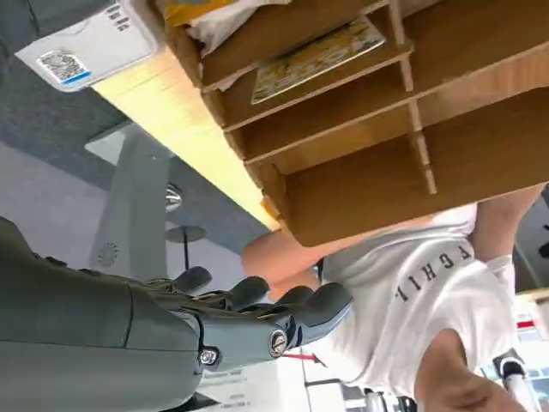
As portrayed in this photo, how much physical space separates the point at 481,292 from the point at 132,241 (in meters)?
0.999

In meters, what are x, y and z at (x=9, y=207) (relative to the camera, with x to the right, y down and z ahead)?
(-1.351, 0.006, 1.762)

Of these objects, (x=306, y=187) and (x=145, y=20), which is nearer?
(x=145, y=20)

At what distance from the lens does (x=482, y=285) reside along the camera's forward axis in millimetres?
818

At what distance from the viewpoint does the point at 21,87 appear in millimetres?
1132

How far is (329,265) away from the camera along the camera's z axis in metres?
0.858

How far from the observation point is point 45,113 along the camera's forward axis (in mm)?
1253

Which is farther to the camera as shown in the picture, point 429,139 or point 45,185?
point 45,185

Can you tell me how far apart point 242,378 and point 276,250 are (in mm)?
4820

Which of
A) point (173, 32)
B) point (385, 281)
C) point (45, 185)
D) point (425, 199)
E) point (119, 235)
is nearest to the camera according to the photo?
point (173, 32)

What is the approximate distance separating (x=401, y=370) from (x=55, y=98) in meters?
1.294

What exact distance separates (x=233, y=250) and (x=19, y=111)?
1942 millimetres

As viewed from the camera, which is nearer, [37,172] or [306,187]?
[306,187]

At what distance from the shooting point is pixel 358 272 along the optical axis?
79.5 centimetres

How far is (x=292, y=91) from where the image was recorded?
0.198 meters

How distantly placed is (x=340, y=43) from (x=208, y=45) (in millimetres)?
74

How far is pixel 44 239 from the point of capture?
7.125 feet

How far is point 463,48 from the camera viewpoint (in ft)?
0.645

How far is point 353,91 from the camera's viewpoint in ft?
0.702

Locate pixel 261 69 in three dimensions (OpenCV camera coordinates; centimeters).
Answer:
(-0.7, -6.8, 18.5)

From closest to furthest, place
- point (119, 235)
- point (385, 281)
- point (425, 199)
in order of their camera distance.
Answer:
point (425, 199) → point (385, 281) → point (119, 235)

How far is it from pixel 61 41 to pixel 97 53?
0.80 inches

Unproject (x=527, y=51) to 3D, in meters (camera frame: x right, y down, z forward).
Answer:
(0.118, -0.072, 0.185)
